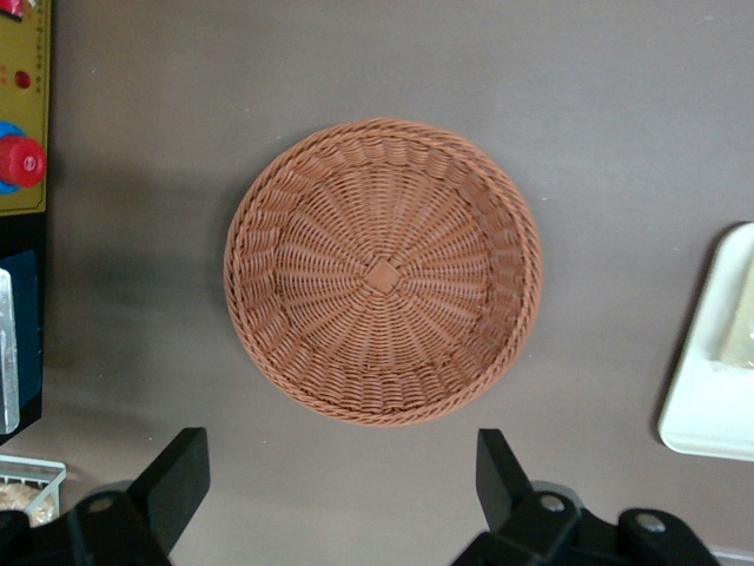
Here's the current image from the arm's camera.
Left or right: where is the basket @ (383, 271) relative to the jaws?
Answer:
right
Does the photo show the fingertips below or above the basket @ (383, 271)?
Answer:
below
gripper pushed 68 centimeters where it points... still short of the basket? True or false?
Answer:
false
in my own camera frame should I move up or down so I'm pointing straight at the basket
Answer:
up
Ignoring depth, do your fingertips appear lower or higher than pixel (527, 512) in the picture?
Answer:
higher
